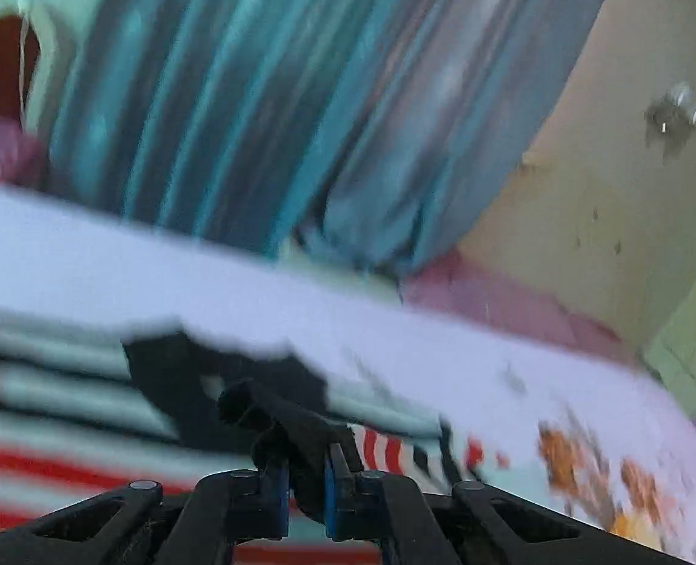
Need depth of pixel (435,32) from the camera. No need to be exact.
4 ft
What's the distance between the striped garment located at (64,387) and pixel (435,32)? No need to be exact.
5 ft
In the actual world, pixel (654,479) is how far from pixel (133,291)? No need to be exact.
2 ft
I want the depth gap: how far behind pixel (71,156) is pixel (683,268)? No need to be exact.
3 ft
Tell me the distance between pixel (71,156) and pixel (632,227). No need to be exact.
8 ft
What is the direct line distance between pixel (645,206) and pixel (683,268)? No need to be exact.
2 ft
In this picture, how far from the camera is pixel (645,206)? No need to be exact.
6 ft
